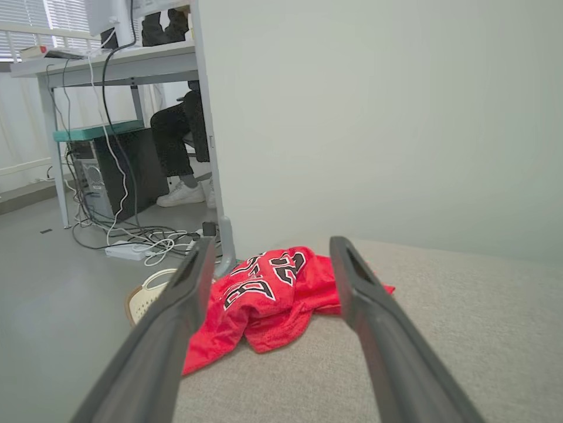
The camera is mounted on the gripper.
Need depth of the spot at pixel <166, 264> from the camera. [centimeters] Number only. 114.9
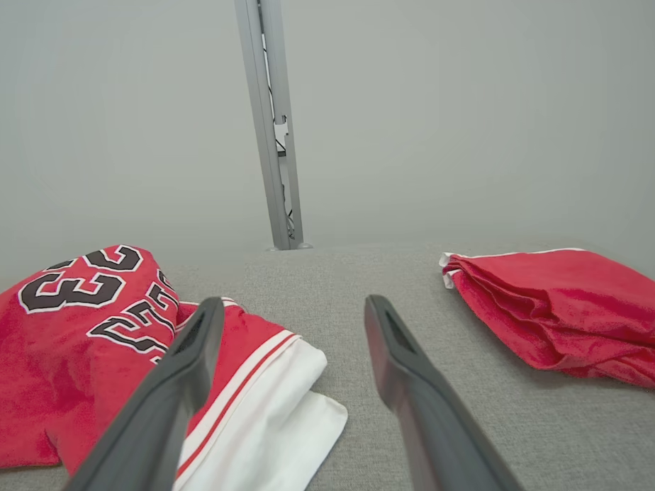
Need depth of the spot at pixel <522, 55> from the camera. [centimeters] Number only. 63.7
